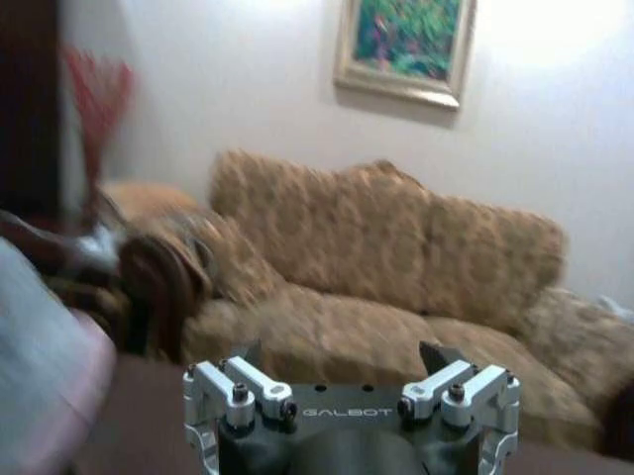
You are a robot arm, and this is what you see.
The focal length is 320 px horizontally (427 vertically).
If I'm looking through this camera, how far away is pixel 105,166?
7.4 feet

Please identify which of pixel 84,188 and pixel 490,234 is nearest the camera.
pixel 490,234

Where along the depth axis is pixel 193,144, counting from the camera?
7.2 feet

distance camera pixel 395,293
6.0 feet

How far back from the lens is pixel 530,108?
6.6 feet

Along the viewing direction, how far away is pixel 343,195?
6.2 feet

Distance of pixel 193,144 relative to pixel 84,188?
2.4 feet

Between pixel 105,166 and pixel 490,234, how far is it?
8.3 feet

